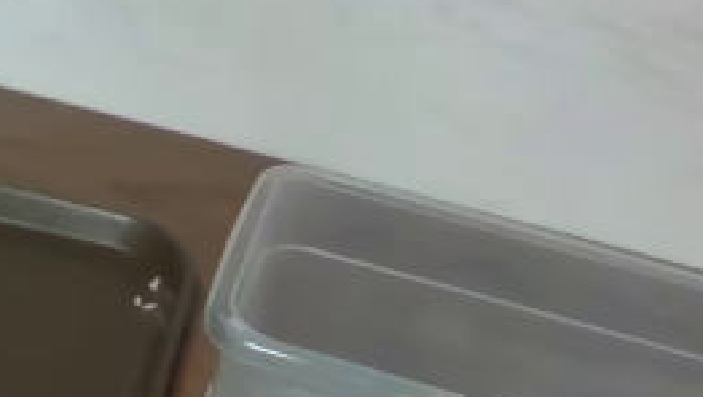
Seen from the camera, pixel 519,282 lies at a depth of 37.0 centimetres.
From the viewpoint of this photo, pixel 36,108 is 58.9 centimetres away.
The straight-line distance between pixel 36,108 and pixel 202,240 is 18.6 centimetres.
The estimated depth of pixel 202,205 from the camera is 53.0 centimetres.
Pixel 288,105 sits 61.0 centimetres from the camera.
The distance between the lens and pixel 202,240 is 49.2 centimetres.
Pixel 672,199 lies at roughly 62.7 centimetres from the camera.
